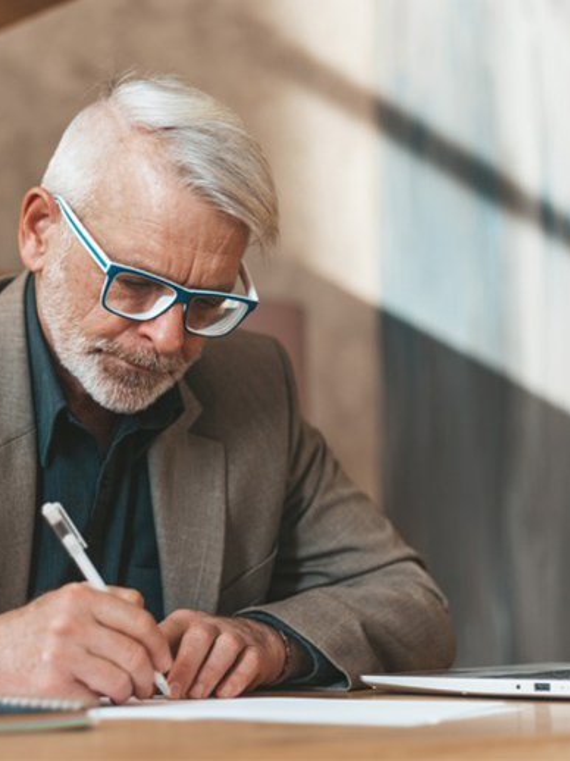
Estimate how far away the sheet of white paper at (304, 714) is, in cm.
105.3
